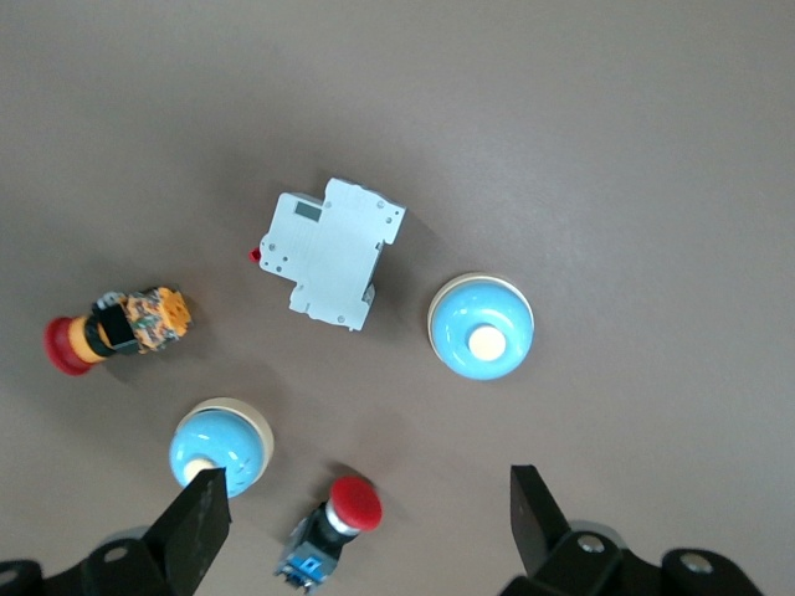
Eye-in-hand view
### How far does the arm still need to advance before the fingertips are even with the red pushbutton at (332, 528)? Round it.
13 cm

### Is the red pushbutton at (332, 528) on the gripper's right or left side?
left

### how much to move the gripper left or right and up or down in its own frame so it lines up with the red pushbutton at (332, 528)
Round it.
3 cm left, 10 cm down

